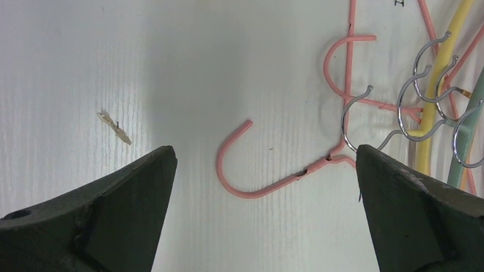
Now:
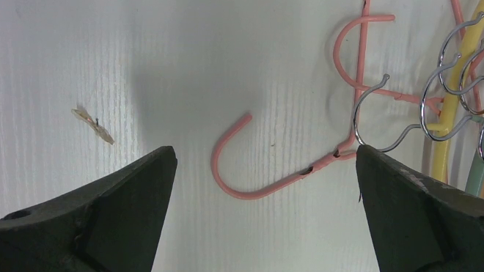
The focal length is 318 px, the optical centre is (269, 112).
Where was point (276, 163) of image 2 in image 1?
[274, 165]
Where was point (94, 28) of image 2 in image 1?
[119, 45]
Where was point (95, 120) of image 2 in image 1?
[116, 123]
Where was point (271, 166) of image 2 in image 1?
[270, 167]
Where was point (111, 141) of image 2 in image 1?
[129, 142]
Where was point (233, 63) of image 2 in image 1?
[236, 75]
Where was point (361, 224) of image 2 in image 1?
[352, 225]
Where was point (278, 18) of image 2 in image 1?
[275, 38]
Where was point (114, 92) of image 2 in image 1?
[133, 99]
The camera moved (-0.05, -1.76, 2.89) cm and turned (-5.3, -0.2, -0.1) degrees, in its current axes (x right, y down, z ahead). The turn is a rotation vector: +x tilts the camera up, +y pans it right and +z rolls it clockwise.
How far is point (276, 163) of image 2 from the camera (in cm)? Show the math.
Match in image 1: (274, 165)
Lens distortion: small
Corrected for the turn = (274, 165) rotated by (5.3, 0.2, 0.1) degrees = (275, 135)
Disparity in y = 135 - 163 = -28 px
Pixels from centre = 135 - 112 = 23 px
Depth = (focal length · move down - pixels from centre · move ahead) / disparity = (318 · (-1.76) - 23 · 2.89) / (-28) = (-559.68 - 66.47) / (-28) = -626.15 / (-28) = 22.4 cm
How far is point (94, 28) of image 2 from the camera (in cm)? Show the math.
Match in image 1: (119, 45)
Lens distortion: small
Corrected for the turn = (119, 45) rotated by (5.3, 0.2, 0.1) degrees = (117, 13)
Disparity in x = 117 - 94 = 23 px
Pixels from centre = 117 - 269 = -152 px
Depth = (focal length · move right - pixels from centre · move ahead) / disparity = (318 · (-0.05) - (-152) · 2.89) / 23 = (-15.9 - (-439.28)) / 23 = 423.38 / 23 = 18.4 cm
